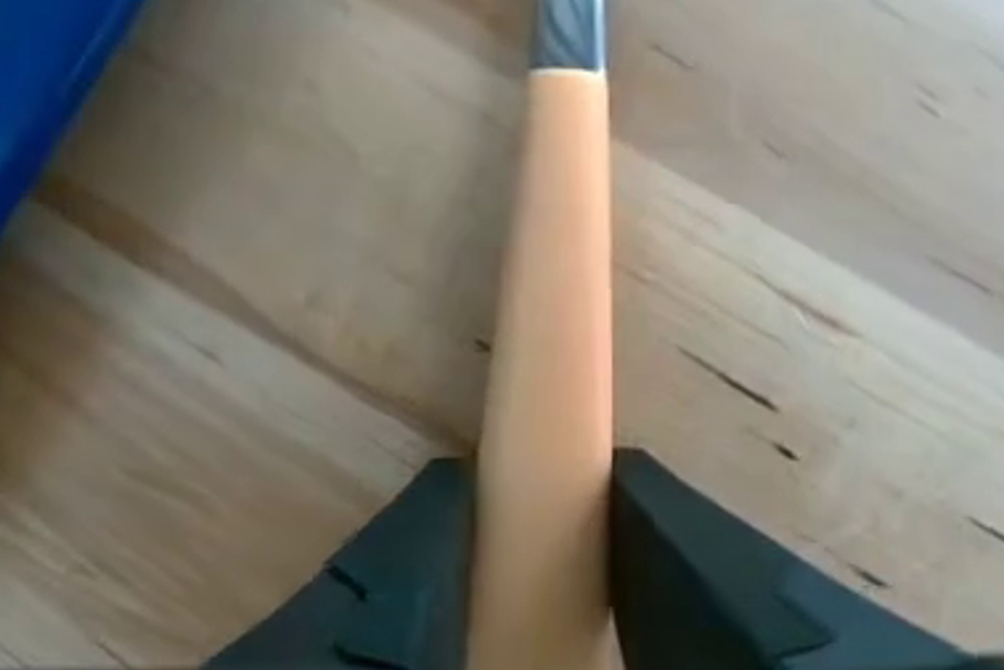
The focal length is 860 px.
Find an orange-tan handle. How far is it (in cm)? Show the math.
Location: (539, 647)
Edge pixels: (484, 442), (611, 448)
Span in the image = sqrt((611 - 484)**2 + (448 - 442)**2) = 127 px
Physical span ~ 1.4 cm
Depth = focal length * physical span / span in the image = 860 * 1.4 / 127 = 9.5 cm
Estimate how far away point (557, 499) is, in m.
0.094
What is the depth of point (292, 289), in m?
0.111
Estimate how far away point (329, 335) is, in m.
0.111
